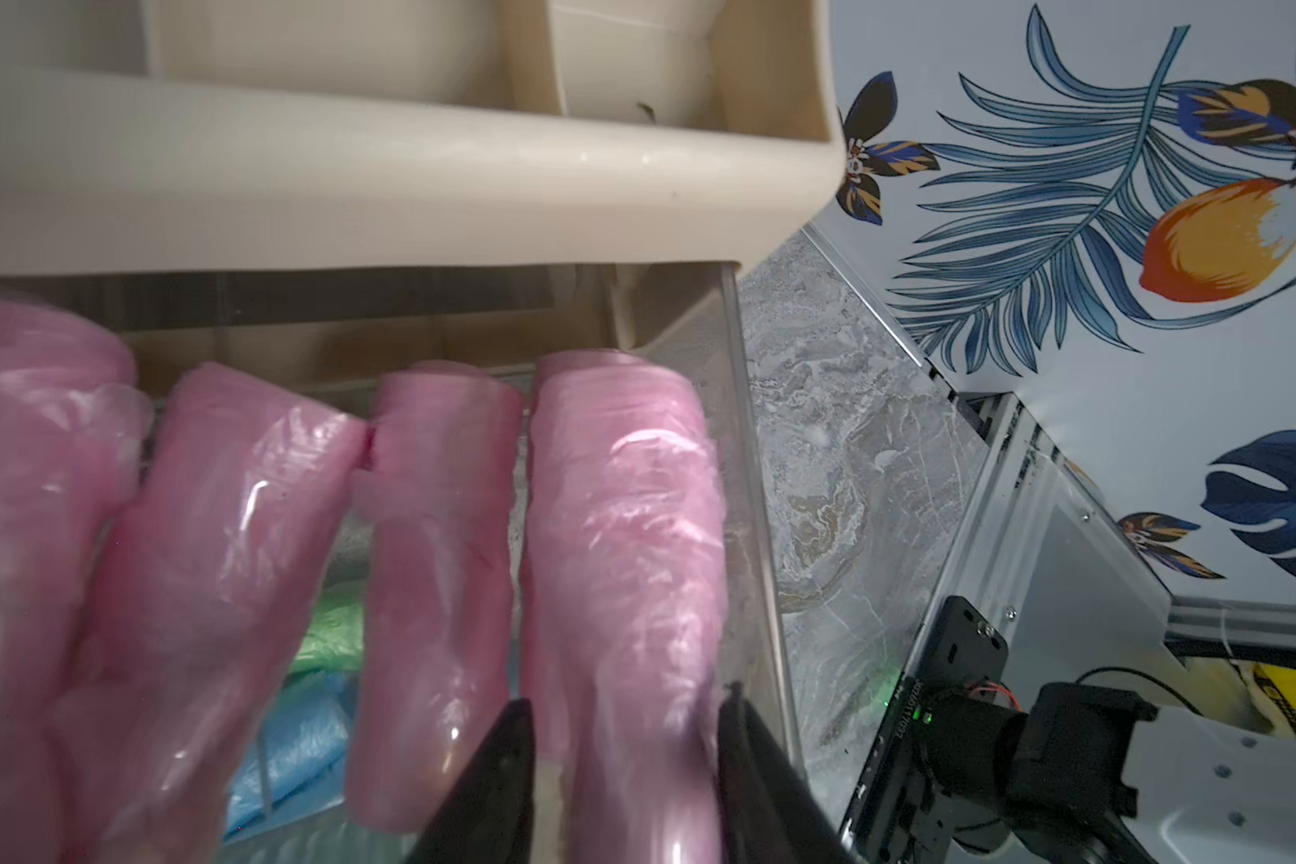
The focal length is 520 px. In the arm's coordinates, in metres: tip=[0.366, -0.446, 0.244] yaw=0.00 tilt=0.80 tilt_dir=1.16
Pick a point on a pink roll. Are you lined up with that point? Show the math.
Pink roll: at (19, 417)
Spot straight below the gripper: (630, 730)
Offset right in the image ~ -0.102 m
Offset up in the image ~ 0.049 m
Image right, in the arm's axes = (cos(yaw), sin(yaw)) = (cos(0.00), sin(0.00)) = (1.000, 0.000)
Image up, in the arm's axes = (-sin(yaw), cos(yaw)) = (0.000, 1.000)
Move = offset right * image right + offset up * image up = -0.102 * (1.000, 0.000) + 0.049 * (0.000, 1.000) = (-0.102, 0.049) m
Target = tip + move = (0.366, -0.446) + (-0.102, 0.049) = (0.264, -0.397) m
Length of the move = sqrt((-0.102)**2 + 0.049**2) = 0.113 m
Lined up (within 0.02 m)? 0.113 >= 0.02, so no
